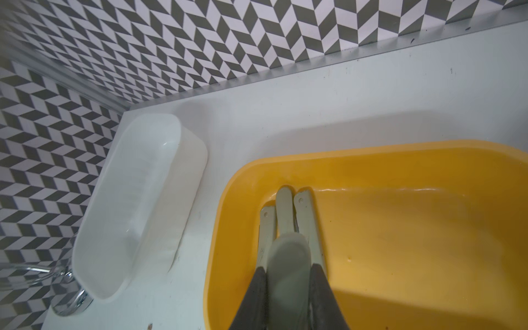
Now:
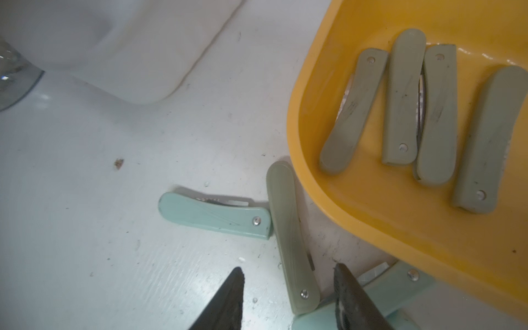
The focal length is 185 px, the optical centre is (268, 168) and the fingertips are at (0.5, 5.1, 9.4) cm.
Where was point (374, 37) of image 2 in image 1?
[266, 196]
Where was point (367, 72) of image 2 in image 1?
[266, 223]
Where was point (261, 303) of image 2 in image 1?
out of view
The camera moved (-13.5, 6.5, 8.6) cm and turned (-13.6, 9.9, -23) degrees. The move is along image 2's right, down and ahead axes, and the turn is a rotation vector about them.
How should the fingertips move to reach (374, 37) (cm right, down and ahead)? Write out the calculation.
In image 1: (266, 196)
Lens distortion: small
Without the rotation = (266, 196) rotated by (13.6, -9.9, 23) degrees = (232, 144)
Disparity in x = 232 - 374 = -142 px
Pixels from centre = 232 - 268 = -36 px
Depth = (focal length * move right - pixels from centre * move ahead) / disparity = (185 * (-13.5) - (-36) * 8.6) / (-142) = (-2497.5 - (-309.6)) / (-142) = -2187.9 / (-142) = 15.4 cm
Right of the camera ~ 8.8 cm
Down from the camera ~ -10.2 cm
From the fingertips = (right, down, depth) - fingertips = (8.8, -10.2, 15.4) - (0.5, 5.1, 9.4) = (8.3, -15.3, 6.0) cm
Is that point where the fingertips would close? no
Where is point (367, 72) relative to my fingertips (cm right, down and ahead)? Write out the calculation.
In image 1: (266, 223)
Lens distortion: small
Without the rotation = (266, 223) rotated by (13.6, -9.9, 23) degrees = (222, 168)
Disparity in x = 222 - 367 = -145 px
Pixels from centre = 222 - 268 = -46 px
Depth = (focal length * move right - pixels from centre * move ahead) / disparity = (185 * (-13.5) - (-46) * 8.6) / (-145) = (-2497.5 - (-395.6)) / (-145) = -2101.9 / (-145) = 14.5 cm
Right of the camera ~ 7.8 cm
Down from the camera ~ -7.0 cm
From the fingertips = (right, down, depth) - fingertips = (7.8, -7.0, 14.5) - (0.5, 5.1, 9.4) = (7.3, -12.1, 5.1) cm
Is that point where the fingertips would close? no
